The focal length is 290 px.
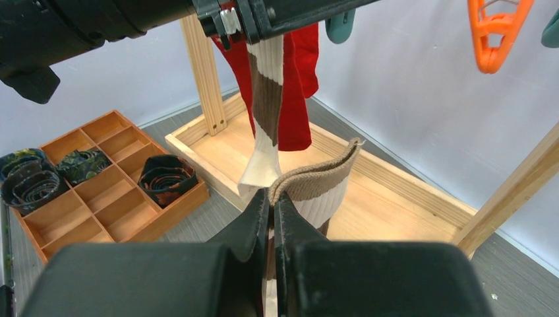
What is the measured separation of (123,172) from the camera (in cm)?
54.6

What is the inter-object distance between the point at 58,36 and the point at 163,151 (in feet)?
1.55

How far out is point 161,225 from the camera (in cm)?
49.1

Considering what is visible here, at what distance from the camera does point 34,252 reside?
1.600ft

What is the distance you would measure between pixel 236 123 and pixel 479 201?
53.3 cm

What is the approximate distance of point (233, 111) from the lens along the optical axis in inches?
27.45

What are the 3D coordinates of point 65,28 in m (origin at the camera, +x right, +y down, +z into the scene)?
(-0.093, -0.059, 0.125)

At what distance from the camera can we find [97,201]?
546 mm

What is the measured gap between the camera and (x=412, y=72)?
521 mm

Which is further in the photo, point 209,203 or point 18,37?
point 209,203

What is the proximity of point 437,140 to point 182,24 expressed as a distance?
1.671 ft

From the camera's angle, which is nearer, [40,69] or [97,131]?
[40,69]

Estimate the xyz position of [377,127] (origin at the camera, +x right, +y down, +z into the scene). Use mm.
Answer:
(233, -80, 653)

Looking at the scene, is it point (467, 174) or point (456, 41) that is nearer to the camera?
point (456, 41)

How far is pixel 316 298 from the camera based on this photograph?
31 millimetres

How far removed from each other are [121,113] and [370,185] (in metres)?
0.59

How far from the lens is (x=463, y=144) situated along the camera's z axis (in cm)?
50.4
